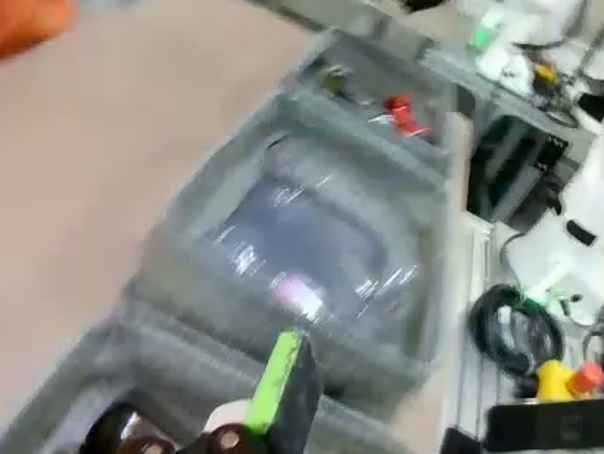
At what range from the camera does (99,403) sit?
0.321 m

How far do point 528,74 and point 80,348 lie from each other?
1.875 m

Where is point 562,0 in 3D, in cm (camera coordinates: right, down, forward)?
(85.5, -75.1, 151.8)

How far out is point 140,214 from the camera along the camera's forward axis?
1.565 feet

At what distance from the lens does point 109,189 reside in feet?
1.588

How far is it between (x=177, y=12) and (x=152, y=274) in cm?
59.9

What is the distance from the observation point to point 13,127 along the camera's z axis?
1.600 feet

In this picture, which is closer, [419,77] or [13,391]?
[13,391]

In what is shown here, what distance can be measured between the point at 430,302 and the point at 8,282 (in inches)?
13.37

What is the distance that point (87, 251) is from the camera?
0.424m

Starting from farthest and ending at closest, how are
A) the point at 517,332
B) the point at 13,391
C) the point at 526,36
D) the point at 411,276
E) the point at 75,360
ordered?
1. the point at 526,36
2. the point at 517,332
3. the point at 411,276
4. the point at 13,391
5. the point at 75,360

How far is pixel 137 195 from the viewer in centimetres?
49.3

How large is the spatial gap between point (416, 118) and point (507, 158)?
5.288ft

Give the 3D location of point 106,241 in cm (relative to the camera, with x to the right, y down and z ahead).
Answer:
(-16.8, 1.4, 44.1)

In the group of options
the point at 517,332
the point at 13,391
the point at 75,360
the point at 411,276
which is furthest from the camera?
the point at 517,332

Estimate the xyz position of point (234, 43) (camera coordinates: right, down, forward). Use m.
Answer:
(-0.110, -0.287, 0.807)

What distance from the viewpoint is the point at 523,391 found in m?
0.685

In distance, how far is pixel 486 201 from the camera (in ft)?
7.273

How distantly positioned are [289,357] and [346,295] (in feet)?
1.205

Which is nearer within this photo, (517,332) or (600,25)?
(517,332)

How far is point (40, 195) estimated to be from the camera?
17.46 inches

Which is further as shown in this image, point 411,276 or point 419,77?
point 419,77

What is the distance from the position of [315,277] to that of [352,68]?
18.36 inches
